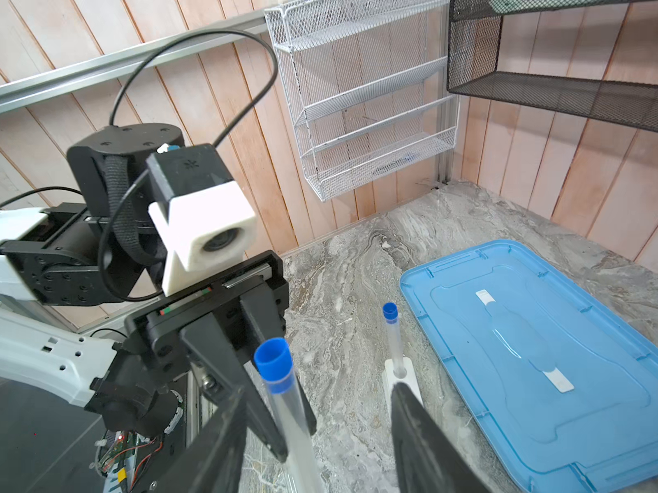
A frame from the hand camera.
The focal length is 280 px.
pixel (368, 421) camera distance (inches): 15.0
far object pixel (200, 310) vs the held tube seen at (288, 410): pixel (200, 310)
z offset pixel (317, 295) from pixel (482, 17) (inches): 6.0
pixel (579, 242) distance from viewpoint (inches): 20.8
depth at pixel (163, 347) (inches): 6.0
